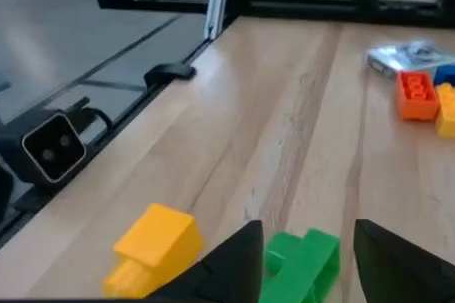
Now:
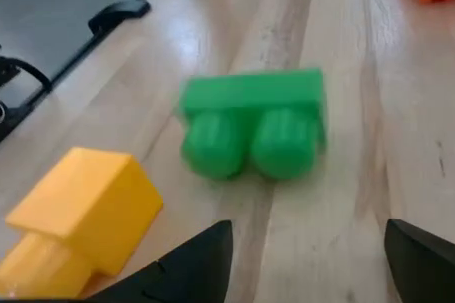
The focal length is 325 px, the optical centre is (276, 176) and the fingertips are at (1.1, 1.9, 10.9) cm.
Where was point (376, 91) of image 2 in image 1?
[357, 192]
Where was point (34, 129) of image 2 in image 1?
[102, 167]
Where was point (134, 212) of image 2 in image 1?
[187, 252]
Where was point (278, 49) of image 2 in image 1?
[293, 137]
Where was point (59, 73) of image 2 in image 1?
[119, 120]
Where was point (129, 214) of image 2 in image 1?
[184, 253]
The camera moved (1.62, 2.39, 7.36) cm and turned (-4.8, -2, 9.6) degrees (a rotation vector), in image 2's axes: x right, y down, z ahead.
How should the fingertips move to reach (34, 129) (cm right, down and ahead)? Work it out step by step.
Same point in image 1: (102, 167)
Lens distortion: small
With the camera's turn undone = (102, 167) rotated by (4.8, 2, -9.6) degrees = (115, 168)
Parallax in x = 115 - 34 = 81 px
Pixels from centre = 115 - 276 = -161 px
Depth = (focal length × move right - pixels from centre × move ahead) / parallax = (325 × 1.62 - (-161) × 7.36) / 81 = (526.5 - (-1184.96)) / 81 = 1711.46 / 81 = 21.1 cm
Right of the camera ≈ -15.9 cm
Down from the camera ≈ -3.1 cm
From the fingertips = (right, down, depth) - fingertips = (-15.9, -3.1, 21.1) - (1.1, 1.9, 10.9) = (-17.0, -5.0, 10.2) cm
Would the fingertips close on that exact spot? no
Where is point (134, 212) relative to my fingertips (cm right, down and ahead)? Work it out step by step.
Same point in image 1: (187, 252)
Lens distortion: small
With the camera's turn undone = (187, 252) rotated by (4.8, 2, -9.6) degrees = (212, 236)
Parallax in x = 212 - 134 = 78 px
Pixels from centre = 212 - 276 = -64 px
Depth = (focal length × move right - pixels from centre × move ahead) / parallax = (325 × 1.62 - (-64) × 7.36) / 78 = (526.5 - (-471.04)) / 78 = 997.54 / 78 = 12.8 cm
Right of the camera = (x - centre x) × depth / focal length = (134 - 276) × 12.8 / 325 = -5.6 cm
Down from the camera = (y - centre y) × depth / focal length = (212 - 176) × 12.8 / 325 = 1.4 cm
From the fingertips = (right, down, depth) - fingertips = (-5.6, 1.4, 12.8) - (1.1, 1.9, 10.9) = (-6.7, -0.5, 1.9) cm
Would the fingertips close on that exact spot? no
